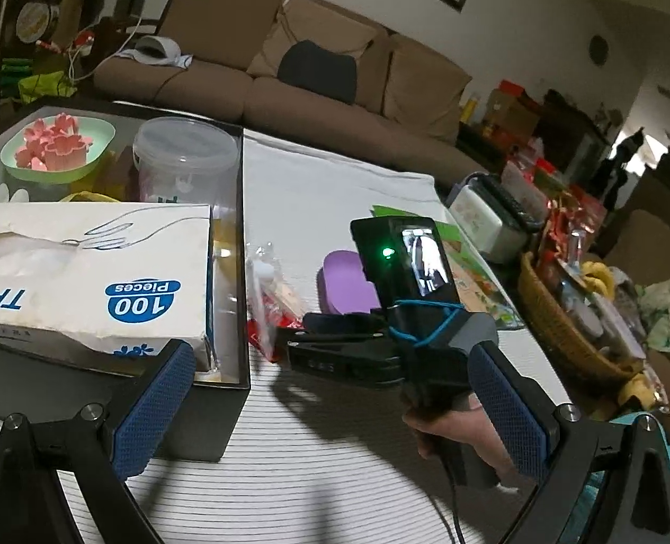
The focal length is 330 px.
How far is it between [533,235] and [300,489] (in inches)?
25.69

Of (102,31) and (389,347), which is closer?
(389,347)

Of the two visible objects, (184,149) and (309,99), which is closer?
(184,149)

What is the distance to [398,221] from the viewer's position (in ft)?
0.633

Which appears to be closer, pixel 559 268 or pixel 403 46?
pixel 559 268

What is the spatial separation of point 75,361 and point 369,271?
168 mm

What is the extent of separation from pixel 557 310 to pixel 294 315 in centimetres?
40.2

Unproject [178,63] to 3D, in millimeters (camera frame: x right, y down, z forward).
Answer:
(-594, -777, 948)

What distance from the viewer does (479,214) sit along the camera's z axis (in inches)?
24.65

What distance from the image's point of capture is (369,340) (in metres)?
0.208

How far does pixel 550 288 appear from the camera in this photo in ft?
1.646

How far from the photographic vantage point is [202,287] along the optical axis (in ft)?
0.495

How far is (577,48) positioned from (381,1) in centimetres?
190.3

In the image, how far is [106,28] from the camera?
71.7 centimetres

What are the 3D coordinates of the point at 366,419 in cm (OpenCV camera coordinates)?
(2.8, 13.1, 26.8)

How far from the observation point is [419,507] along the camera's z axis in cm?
21.3

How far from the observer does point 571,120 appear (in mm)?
1897

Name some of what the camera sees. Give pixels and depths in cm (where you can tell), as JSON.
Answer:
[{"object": "container", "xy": [241, 278]}, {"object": "glove box", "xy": [69, 278], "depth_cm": 13.2}, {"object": "sofa", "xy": [298, 106], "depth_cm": 108.9}, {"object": "clear tub", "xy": [185, 161]}, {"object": "packets", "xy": [270, 325], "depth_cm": 29.5}, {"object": "white case", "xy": [492, 219], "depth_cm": 59.1}]
